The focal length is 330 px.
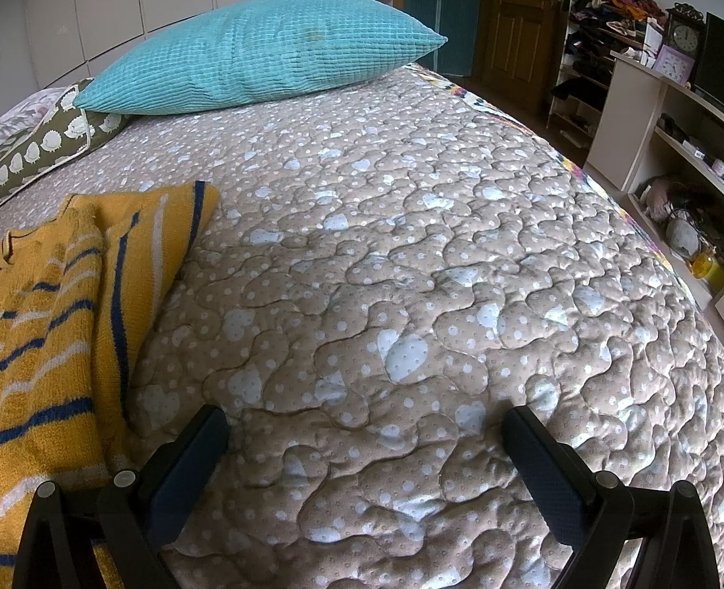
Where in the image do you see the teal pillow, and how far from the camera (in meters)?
[264,60], 0.246 meters

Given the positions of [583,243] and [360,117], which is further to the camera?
[360,117]

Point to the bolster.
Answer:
(34, 157)

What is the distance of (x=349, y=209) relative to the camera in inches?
6.43

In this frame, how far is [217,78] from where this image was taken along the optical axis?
25.1 cm

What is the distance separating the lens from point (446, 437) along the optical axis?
3.60 inches

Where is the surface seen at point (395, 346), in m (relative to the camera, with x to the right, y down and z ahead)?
(0.011, 0.018, 0.110)

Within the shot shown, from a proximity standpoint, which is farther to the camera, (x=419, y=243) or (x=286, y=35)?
(x=286, y=35)

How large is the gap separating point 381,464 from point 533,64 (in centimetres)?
232.8

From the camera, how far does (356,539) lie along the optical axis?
7.2 centimetres

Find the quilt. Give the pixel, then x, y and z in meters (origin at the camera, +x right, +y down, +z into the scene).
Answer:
(452, 264), at (0.038, -0.013, 0.134)

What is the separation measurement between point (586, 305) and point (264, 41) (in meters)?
0.328

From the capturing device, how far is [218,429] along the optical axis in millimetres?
86

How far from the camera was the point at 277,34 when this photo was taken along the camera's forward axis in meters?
0.230

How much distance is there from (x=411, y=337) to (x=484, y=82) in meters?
2.691

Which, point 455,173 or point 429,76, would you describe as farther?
point 429,76

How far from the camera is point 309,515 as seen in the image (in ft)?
0.252

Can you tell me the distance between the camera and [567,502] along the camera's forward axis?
5.5 cm

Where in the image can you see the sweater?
[23, 329]

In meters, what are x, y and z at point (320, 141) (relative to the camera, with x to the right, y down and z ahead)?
(-0.030, -0.111, 0.221)

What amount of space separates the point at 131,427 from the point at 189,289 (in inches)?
2.53
